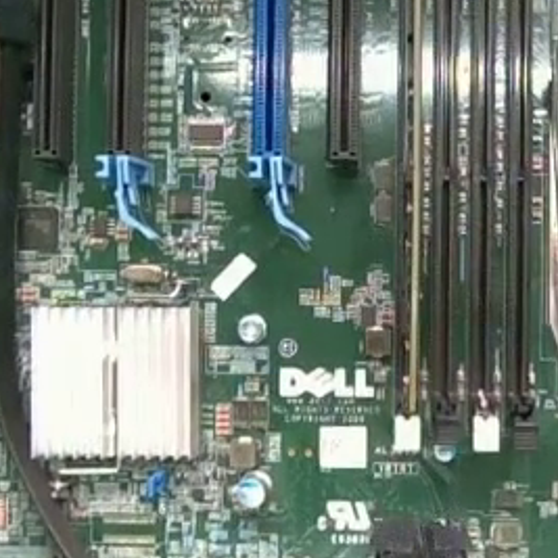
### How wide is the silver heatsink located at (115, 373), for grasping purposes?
Around 1.8 inches

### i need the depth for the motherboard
Around 9.0 inches

